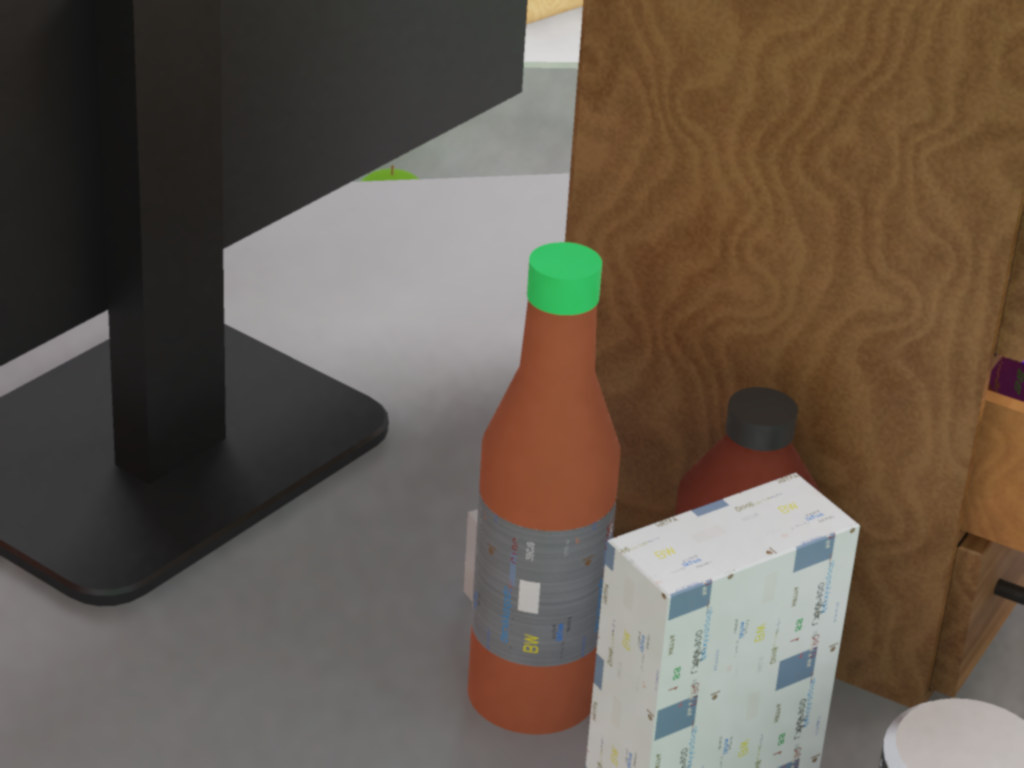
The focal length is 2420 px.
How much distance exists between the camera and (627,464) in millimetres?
1145

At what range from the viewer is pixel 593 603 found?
1067 millimetres

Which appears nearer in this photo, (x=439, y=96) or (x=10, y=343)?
(x=10, y=343)

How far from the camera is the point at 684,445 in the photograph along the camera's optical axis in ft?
3.68

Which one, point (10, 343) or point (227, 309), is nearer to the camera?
point (10, 343)

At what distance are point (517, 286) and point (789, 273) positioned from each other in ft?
1.29

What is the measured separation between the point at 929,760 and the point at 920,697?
20.8 cm

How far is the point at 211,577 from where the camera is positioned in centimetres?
117.8

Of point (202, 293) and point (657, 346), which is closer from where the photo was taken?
point (657, 346)

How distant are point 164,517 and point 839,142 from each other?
40.0 cm

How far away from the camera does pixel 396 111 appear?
1314 mm

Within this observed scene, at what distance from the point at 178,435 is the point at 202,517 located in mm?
49

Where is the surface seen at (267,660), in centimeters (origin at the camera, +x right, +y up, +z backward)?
(-11.4, -12.9, -112.9)

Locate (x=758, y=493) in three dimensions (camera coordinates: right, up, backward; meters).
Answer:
(0.096, -0.043, -0.947)

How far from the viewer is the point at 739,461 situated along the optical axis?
1.04 m

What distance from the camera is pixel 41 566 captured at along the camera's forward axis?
3.815ft

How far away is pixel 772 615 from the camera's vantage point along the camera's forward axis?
0.93m
